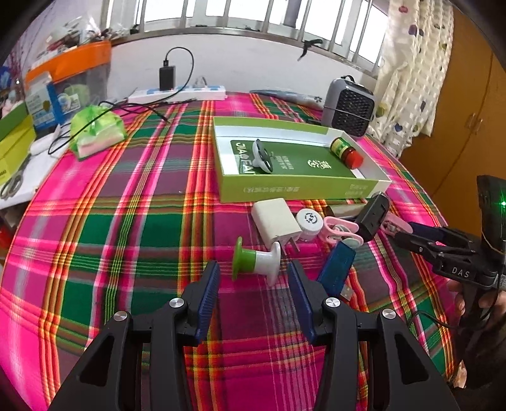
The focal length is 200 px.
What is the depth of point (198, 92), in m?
0.391
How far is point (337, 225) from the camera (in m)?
0.182
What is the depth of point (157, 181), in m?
0.200
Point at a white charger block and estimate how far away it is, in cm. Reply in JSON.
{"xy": [274, 220], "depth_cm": 16.5}
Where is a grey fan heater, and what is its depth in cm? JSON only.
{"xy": [348, 106], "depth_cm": 31.7}
